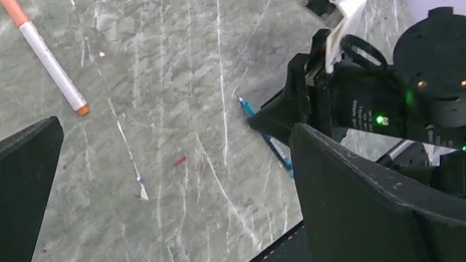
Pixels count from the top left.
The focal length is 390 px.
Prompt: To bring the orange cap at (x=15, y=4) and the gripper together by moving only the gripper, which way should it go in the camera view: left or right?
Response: Left

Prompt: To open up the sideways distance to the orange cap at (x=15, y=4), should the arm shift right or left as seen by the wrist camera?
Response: Right

